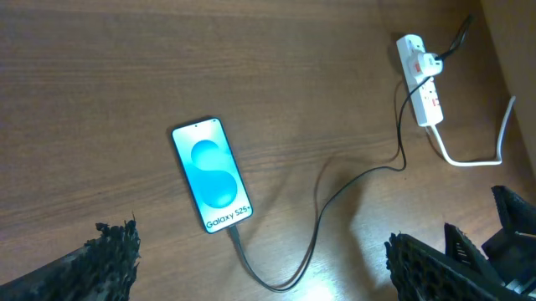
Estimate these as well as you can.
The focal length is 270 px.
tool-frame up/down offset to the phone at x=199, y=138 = down by 8.6 centimetres
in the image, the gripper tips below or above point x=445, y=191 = below
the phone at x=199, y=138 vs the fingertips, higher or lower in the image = higher
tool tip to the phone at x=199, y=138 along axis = 29.4 centimetres
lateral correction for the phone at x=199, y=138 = left
